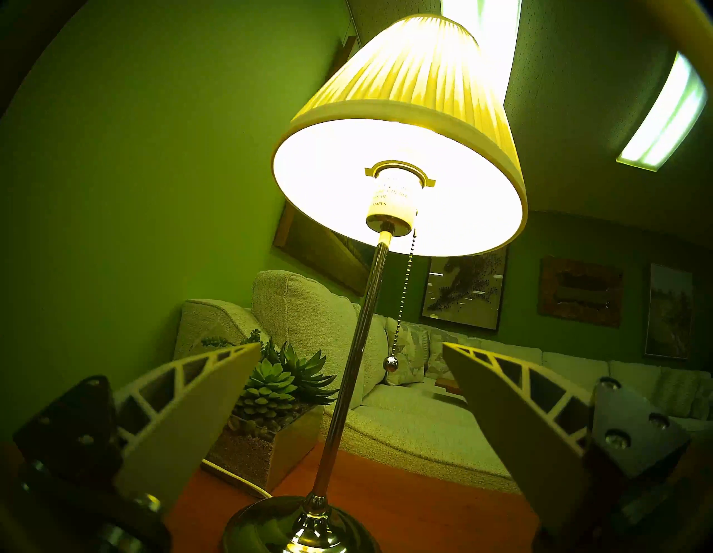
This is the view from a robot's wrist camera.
**Question:** Tell me how far into the scene the small knob at (391, 363) sits, measured from the camera. Measure in centimeters. Just the number.
**Answer:** 23.1

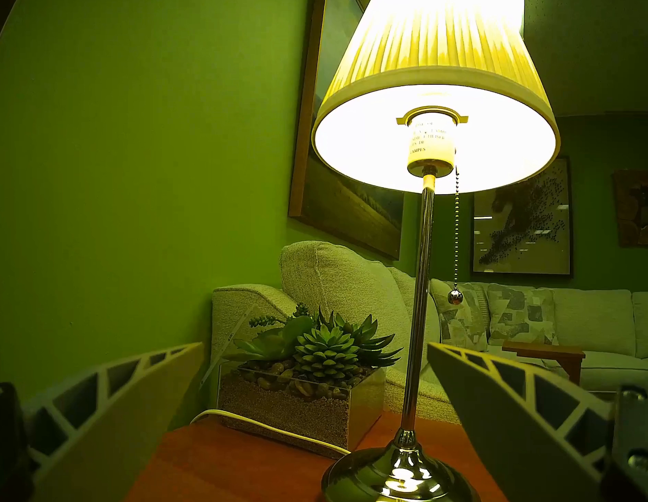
**Question:** Tell me how far into the scene the spot at (129, 260) sits, measured from the camera. Measure in centimeters. Just the number.
**Answer:** 66.3

